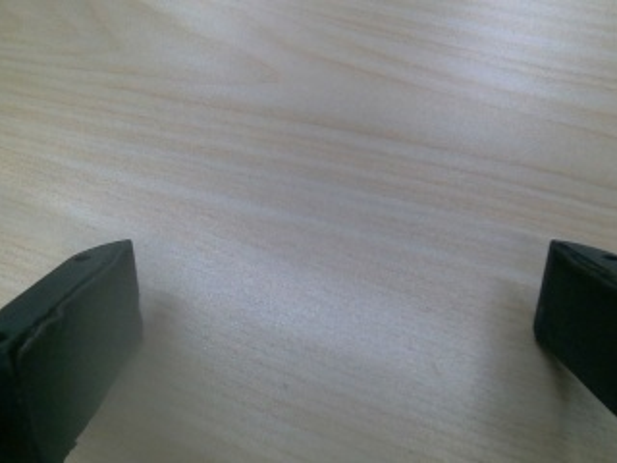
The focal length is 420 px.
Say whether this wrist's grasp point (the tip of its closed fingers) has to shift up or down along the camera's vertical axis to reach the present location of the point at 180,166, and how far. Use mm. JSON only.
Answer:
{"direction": "up", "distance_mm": 26}

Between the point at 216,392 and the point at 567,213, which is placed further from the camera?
the point at 567,213

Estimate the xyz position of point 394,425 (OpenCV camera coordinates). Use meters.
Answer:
(0.020, 0.045, 0.097)

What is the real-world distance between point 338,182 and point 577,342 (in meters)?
0.072

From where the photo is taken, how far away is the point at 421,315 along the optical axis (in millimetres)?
108

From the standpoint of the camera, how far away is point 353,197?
0.123 m

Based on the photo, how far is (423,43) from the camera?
0.152m

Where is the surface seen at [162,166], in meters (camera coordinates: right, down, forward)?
(-0.045, -0.020, 0.128)

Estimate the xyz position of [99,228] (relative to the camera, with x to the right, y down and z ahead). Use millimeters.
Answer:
(-60, -1, 119)

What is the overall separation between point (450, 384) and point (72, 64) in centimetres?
16.0

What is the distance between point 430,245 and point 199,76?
0.316 ft

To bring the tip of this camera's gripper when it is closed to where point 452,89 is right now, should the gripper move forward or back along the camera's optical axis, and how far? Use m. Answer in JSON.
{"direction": "forward", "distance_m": 0.029}

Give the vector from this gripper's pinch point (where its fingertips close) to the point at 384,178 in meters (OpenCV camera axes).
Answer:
(0.016, -0.022, 0.014)

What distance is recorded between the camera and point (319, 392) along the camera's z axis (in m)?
0.100

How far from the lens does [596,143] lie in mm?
132

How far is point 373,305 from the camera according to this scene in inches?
4.30

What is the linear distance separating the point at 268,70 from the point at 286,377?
4.01 inches

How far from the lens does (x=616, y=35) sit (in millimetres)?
154

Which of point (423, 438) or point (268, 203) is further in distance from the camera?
point (268, 203)

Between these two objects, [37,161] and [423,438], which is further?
[37,161]

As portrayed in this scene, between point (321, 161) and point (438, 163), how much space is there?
36mm

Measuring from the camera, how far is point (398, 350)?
10.4 centimetres

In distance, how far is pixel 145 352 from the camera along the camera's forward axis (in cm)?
10.4

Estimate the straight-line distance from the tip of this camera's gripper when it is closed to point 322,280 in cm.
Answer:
0.7

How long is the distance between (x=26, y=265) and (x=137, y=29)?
0.312 ft
